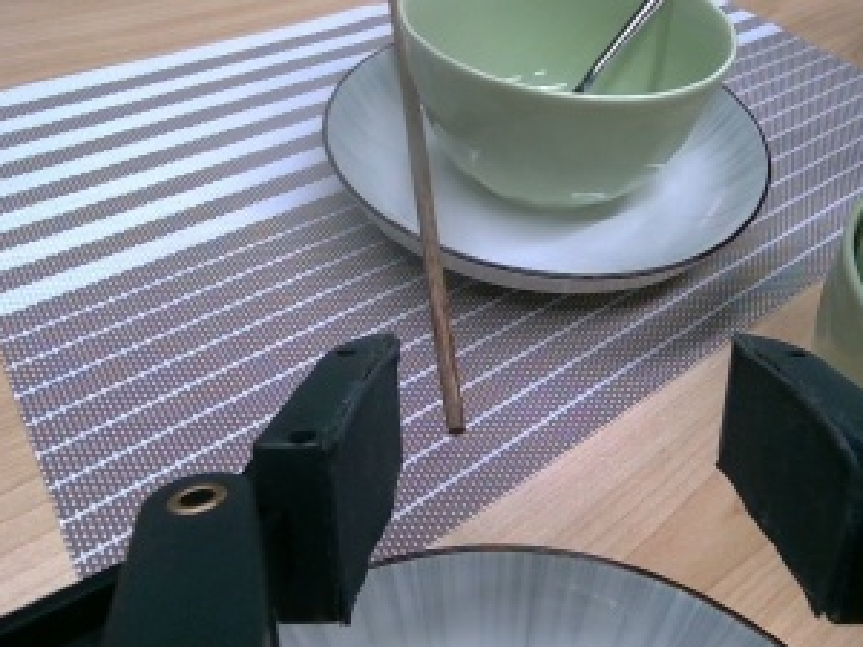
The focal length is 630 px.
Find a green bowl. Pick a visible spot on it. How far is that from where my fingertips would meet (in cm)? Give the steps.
Where the fingertips would meet: at (557, 387), depth ~ 11.4 cm
Green bowl: at (565, 150), depth ~ 20.7 cm
Forward = object depth - fingertip depth = 20.7 - 11.4 = 9.3 cm
Right of the fingertips ~ 1.0 cm
Down from the fingertips ~ -7.2 cm
Total distance = sqrt(forward**2 + right**2 + down**2) = sqrt(9.3**2 + 1.0**2 + (-7.2)**2) = 11.8 cm
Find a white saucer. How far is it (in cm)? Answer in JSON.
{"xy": [608, 248], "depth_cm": 24.7}
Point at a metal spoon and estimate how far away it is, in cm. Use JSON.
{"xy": [602, 61], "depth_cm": 25.7}
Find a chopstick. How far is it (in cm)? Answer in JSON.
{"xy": [421, 165], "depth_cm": 25.9}
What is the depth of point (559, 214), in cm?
25.4
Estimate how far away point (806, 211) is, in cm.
28.2
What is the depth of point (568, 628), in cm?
13.7
